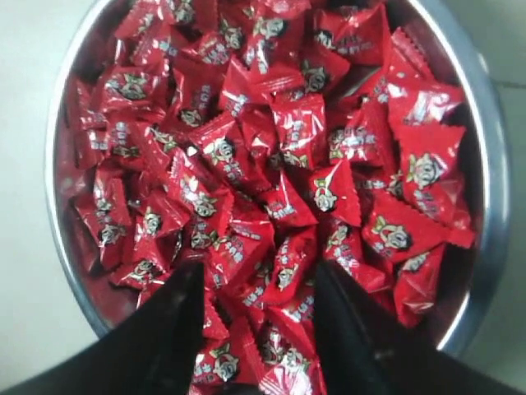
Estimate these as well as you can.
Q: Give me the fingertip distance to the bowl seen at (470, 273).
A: The bowl seen at (470, 273) lies roughly 7.2 centimetres from the fingertips.
